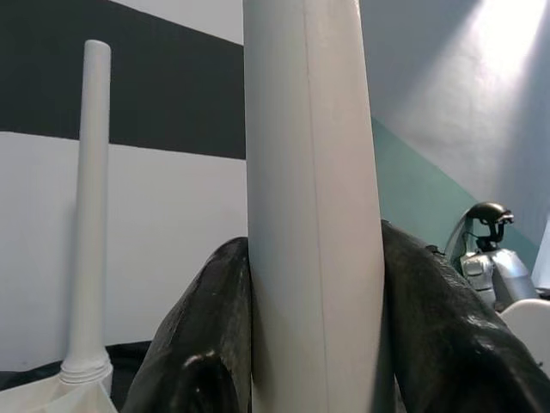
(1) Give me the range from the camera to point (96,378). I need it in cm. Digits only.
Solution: 39
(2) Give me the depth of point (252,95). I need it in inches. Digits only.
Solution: 3
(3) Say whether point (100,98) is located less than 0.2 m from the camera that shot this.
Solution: no
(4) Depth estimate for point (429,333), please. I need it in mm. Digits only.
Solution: 60
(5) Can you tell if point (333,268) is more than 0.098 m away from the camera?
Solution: no
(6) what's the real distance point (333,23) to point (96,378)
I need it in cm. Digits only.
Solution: 45
